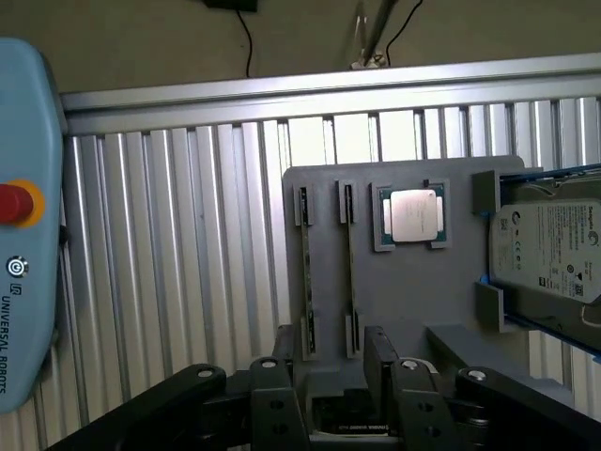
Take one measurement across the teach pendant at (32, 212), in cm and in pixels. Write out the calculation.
Actual size ≈ 27.1 cm
Edge pixels: (32, 47), (32, 387)
Size in pixels = 387 - 47 = 340 px
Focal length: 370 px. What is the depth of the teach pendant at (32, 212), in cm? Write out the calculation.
Depth = focal length * actual size / size in pixels = 370 * 27.1 / 340 = 29.5 cm
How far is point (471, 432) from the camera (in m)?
0.09
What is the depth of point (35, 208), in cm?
28.3
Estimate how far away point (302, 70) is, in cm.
115.8
